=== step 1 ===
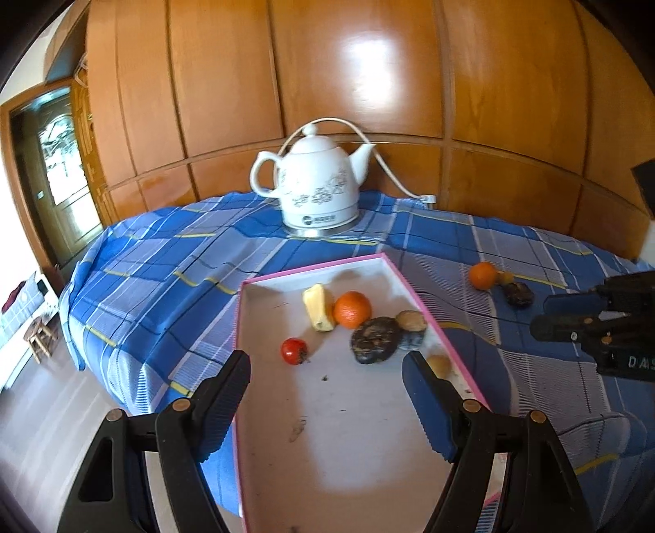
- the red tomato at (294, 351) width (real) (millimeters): 26
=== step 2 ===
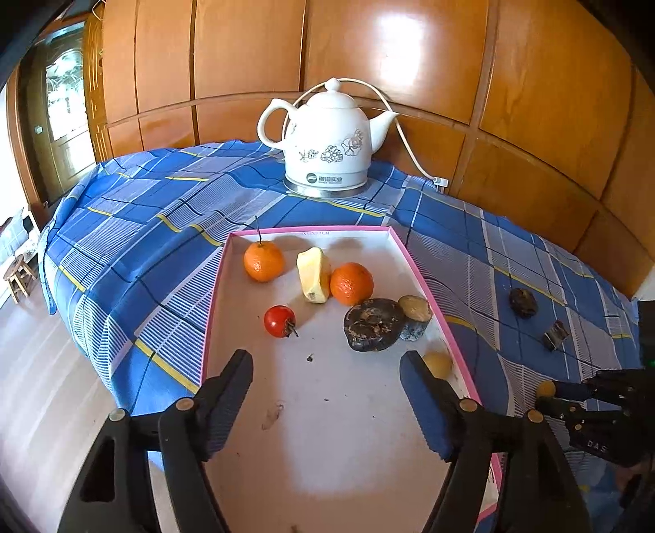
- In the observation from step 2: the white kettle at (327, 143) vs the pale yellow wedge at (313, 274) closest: pale yellow wedge
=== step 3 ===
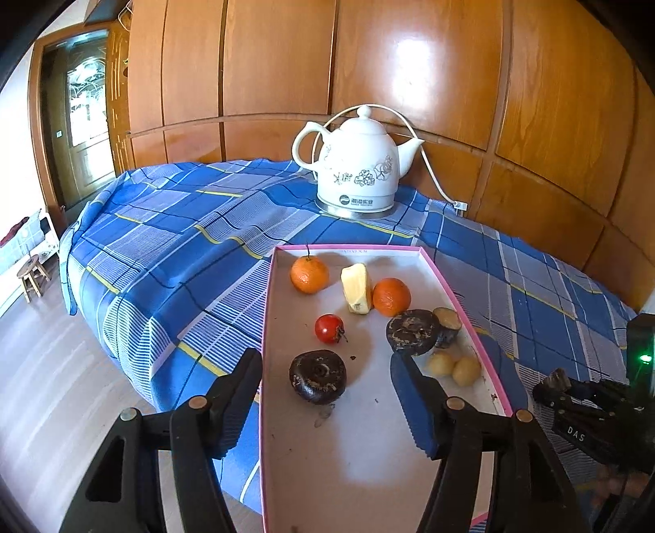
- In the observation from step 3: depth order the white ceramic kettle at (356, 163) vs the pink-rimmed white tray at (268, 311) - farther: white ceramic kettle
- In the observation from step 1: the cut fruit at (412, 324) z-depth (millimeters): 229
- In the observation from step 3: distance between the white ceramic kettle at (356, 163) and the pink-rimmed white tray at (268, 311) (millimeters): 279
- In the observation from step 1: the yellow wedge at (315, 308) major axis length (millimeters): 51
